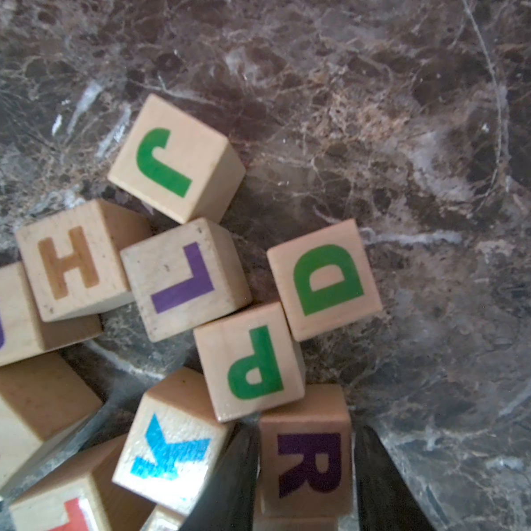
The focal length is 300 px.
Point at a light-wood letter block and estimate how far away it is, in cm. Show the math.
Location: (320, 264)
Opposite edges: (280, 296), (369, 264)
Size in the image = sqrt((369 - 280)^2 + (296 - 264)^2) = 95 px
Actual size ≈ 3.0 cm
Distance = focal length * actual size / size in the image = 300 * 3.0 / 95 = 9.5 cm
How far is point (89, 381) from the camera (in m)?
0.12
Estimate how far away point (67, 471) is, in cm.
10.4
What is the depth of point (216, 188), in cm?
10.4
